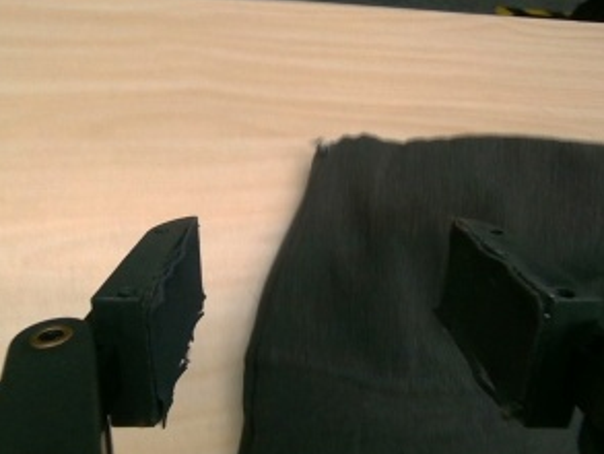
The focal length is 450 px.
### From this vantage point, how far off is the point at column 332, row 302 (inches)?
~8.0 inches

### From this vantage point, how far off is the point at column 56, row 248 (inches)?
~7.4 inches

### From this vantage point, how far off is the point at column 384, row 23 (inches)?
~12.7 inches

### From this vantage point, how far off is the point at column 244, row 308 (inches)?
~7.6 inches

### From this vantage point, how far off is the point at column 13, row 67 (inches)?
~9.1 inches

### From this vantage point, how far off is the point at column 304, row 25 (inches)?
~11.9 inches

